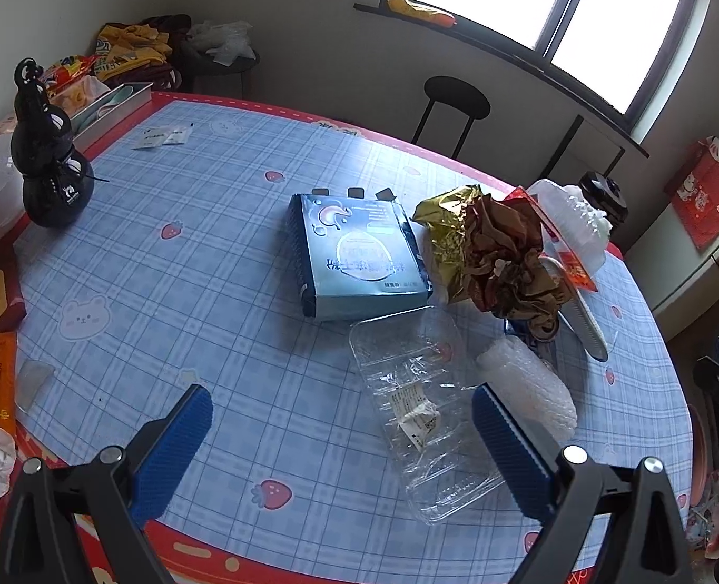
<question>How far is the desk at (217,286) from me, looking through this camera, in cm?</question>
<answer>about 29.5 centimeters</answer>
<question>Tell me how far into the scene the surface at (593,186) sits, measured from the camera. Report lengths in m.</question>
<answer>about 1.036 meters</answer>
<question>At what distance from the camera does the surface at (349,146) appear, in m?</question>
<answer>about 0.502 meters</answer>
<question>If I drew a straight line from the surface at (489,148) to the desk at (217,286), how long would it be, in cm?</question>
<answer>about 138.0 centimeters</answer>
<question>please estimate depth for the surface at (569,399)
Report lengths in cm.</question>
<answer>about 24.6 centimeters</answer>
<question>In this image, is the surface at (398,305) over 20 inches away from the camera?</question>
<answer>nope</answer>
